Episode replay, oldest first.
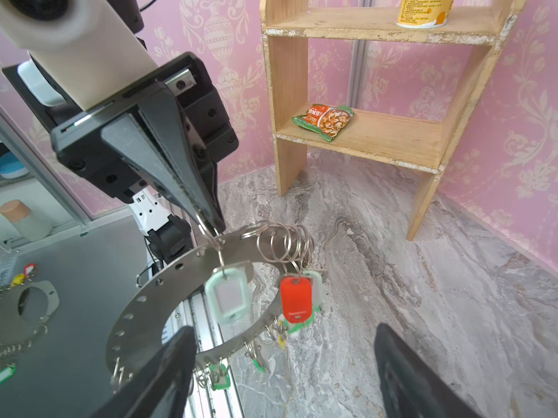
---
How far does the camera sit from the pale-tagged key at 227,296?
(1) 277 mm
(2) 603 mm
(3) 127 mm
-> (3)
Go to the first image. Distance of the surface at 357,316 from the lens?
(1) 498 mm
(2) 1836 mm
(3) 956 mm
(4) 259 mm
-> (1)
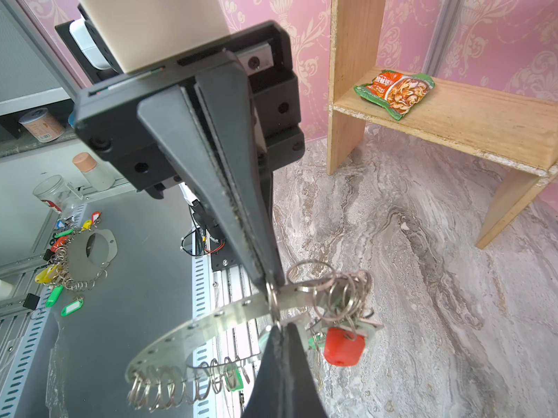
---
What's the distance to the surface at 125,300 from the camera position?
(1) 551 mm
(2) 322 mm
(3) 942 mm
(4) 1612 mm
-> (1)
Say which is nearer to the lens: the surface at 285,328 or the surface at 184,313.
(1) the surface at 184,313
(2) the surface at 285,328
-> (2)
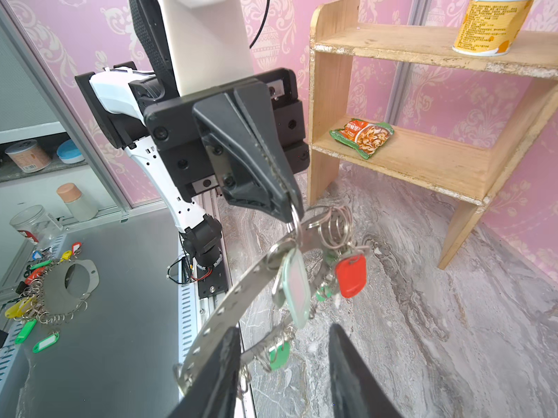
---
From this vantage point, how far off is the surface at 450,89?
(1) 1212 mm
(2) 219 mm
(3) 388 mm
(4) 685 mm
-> (4)
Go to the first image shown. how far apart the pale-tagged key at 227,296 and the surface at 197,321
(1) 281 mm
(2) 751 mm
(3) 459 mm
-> (3)
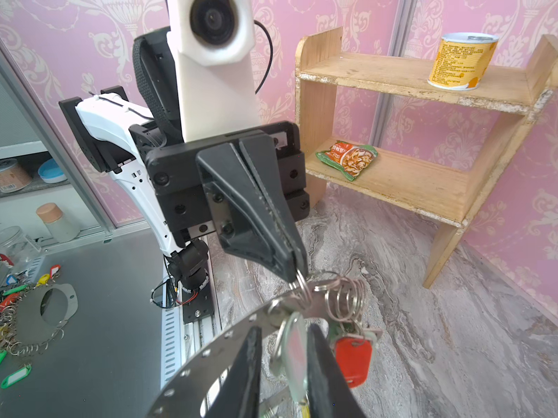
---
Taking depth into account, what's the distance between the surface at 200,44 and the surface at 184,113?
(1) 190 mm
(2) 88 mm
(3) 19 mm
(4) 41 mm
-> (4)
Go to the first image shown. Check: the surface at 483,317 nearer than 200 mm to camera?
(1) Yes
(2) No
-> (2)
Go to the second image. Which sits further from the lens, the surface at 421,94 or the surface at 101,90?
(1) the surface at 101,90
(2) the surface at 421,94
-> (2)
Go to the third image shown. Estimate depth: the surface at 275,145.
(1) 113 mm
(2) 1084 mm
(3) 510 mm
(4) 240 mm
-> (1)
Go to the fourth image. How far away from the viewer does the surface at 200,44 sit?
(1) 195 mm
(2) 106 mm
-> (2)
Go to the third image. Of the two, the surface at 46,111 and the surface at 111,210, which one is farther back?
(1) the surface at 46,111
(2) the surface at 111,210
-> (2)
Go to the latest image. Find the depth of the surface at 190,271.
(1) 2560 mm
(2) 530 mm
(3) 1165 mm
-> (2)
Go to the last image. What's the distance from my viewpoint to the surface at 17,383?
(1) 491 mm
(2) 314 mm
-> (1)
